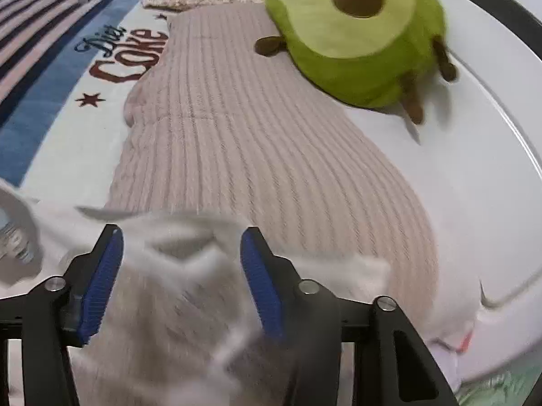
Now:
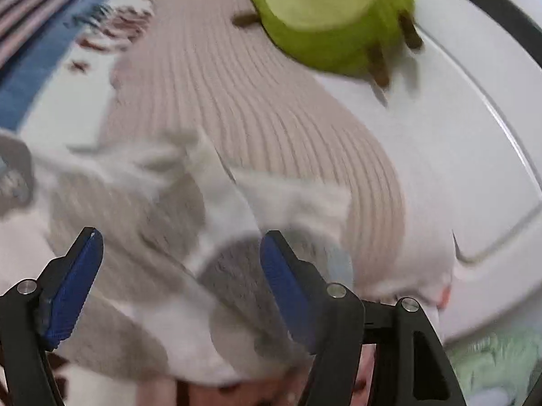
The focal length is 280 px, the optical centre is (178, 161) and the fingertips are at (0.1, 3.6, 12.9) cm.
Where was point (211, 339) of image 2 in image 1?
out of view
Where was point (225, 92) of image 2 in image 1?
[249, 132]
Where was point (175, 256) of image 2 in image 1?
[201, 346]
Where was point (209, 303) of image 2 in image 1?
[233, 390]
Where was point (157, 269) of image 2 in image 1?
[177, 360]
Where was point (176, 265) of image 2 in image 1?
[201, 357]
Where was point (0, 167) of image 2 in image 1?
[4, 224]
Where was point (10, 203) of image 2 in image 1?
[14, 265]
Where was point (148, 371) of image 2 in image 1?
out of view
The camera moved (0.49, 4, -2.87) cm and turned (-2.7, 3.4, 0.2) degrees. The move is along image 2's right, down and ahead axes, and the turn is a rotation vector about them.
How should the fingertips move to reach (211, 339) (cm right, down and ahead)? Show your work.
In image 1: out of view, so can't triangulate
Depth by eye ≈ 16.8 cm
Right of the camera ≈ 2.3 cm
Down from the camera ≈ 12.6 cm
From the fingertips = (right, down, depth) - fingertips = (2.3, 12.6, 16.8) - (0.1, 3.6, 12.9) = (2.2, 9.0, 3.9) cm
Between the fingers? no
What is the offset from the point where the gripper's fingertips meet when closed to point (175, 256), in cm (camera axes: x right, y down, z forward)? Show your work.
In image 1: (201, 346)
Lens distortion: too large to triangulate
Depth by eye ≈ 17.8 cm
Right of the camera ≈ -0.2 cm
Down from the camera ≈ 6.3 cm
From the fingertips = (right, down, depth) - fingertips = (-0.2, 6.3, 17.8) - (0.1, 3.6, 12.9) = (-0.3, 2.7, 4.9) cm
Between the fingers? no
